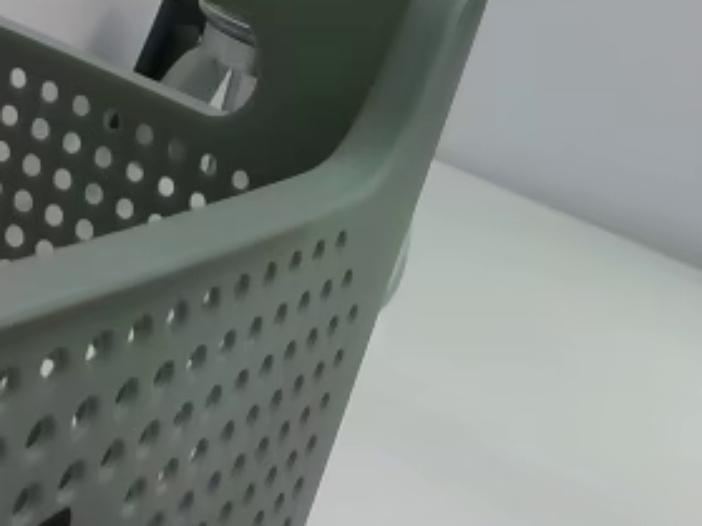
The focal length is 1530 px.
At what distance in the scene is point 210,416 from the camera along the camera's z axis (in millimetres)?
255

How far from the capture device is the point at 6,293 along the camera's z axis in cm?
17.4

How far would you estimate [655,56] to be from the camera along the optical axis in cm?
85.2

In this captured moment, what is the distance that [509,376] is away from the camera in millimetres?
625

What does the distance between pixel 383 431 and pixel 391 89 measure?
0.955 ft

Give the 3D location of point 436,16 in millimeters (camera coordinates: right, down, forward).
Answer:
(15, -42, 262)

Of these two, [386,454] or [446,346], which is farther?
[446,346]

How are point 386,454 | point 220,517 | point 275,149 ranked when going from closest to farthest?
point 220,517 < point 275,149 < point 386,454

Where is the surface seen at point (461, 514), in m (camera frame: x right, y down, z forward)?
(0.036, 0.082, 0.501)

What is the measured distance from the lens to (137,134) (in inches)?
15.09

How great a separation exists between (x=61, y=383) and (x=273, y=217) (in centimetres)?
4.4

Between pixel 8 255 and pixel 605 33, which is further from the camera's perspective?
pixel 605 33

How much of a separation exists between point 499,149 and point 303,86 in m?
0.550

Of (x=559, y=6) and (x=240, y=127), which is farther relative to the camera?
(x=559, y=6)

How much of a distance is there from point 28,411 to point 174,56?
0.451m

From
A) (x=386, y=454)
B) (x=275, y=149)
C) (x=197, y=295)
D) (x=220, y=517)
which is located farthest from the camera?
(x=386, y=454)

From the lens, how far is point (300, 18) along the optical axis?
0.355 metres

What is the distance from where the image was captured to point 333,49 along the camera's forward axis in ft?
1.154

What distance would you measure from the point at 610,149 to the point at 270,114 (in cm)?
53.6

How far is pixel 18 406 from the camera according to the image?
196mm

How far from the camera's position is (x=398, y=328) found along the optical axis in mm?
639

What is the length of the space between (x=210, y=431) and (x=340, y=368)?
64mm

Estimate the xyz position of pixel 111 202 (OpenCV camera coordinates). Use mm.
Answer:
(-61, -15, 388)
